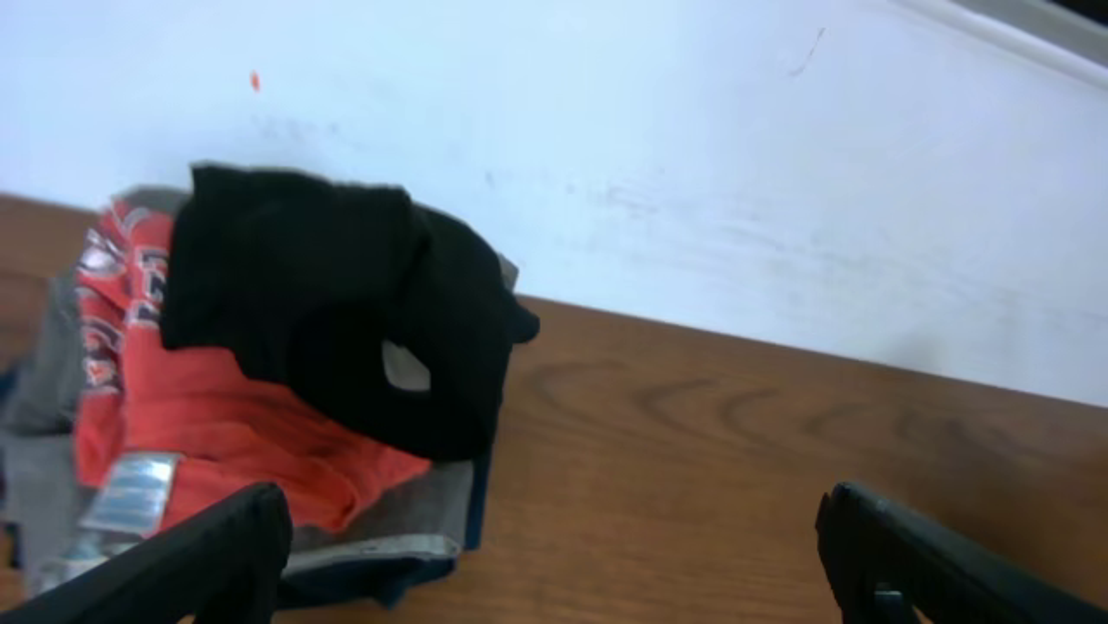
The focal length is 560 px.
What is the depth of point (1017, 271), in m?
0.572
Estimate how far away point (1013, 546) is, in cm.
58.9
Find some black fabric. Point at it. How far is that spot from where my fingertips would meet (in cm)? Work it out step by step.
Where the fingertips would meet: pixel (552, 511), depth: about 9.5 cm
Black fabric: pixel (321, 269), depth: about 26.1 cm
Forward = object depth - fingertip depth = 26.1 - 9.5 = 16.6 cm
Right of the fingertips: about -10.9 cm
Down from the fingertips: about -5.4 cm
Distance = sqrt(forward^2 + right^2 + down^2) = sqrt(16.6^2 + (-10.9)^2 + (-5.4)^2) = 20.6 cm
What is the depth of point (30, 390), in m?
0.296
